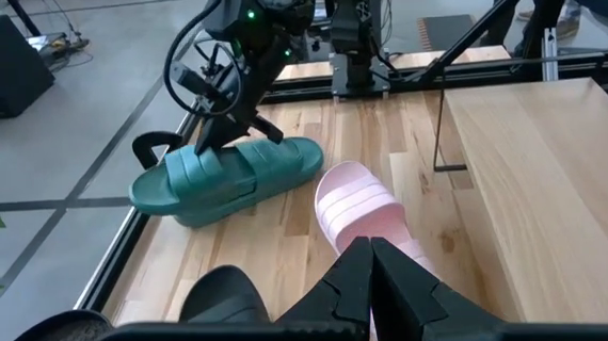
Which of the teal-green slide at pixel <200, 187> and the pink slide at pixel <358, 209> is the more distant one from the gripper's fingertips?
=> the teal-green slide
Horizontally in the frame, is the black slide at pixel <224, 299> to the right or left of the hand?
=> left
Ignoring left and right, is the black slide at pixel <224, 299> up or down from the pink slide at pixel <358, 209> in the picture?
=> down
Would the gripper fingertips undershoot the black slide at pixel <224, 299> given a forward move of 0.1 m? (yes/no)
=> yes
